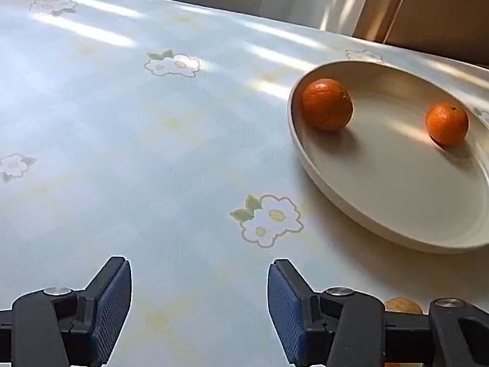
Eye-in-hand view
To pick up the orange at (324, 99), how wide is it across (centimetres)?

3.9 centimetres or so.

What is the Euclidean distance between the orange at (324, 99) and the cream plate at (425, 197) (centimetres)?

Somewhere around 10.6 centimetres.

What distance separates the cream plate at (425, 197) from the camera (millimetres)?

The camera is 345 millimetres from the cream plate at (425, 197).

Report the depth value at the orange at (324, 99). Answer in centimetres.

It's roughly 35.9 centimetres from the lens.

